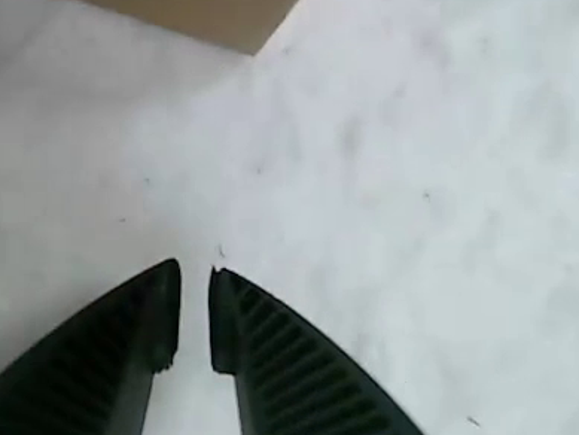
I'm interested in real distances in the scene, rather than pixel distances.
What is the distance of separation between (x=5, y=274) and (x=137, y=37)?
6.8 centimetres

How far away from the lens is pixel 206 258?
0.556ft

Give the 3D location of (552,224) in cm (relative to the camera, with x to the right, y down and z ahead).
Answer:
(7.2, 0.2, 19.2)

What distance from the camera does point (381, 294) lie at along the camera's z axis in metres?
0.179

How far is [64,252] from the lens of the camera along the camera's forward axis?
16.1 centimetres

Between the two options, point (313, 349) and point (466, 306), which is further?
point (466, 306)

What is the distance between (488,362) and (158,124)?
4.21 inches

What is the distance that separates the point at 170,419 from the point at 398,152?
0.298 ft

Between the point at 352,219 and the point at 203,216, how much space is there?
0.130ft

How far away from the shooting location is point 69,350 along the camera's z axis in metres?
0.111

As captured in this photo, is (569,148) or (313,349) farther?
(569,148)

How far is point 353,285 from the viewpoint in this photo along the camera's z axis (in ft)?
0.582

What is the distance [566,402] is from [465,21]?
0.106m

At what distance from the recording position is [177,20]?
0.160 meters

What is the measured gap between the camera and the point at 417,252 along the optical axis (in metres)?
0.182

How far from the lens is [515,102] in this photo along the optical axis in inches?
7.57

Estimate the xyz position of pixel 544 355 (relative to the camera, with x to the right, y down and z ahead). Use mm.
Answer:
(68, 37, 187)

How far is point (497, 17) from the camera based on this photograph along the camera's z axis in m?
0.193

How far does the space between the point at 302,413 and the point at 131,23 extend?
0.113 metres

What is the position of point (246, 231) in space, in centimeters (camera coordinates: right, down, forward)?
(-1.1, 0.4, 17.2)

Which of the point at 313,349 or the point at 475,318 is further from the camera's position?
the point at 475,318
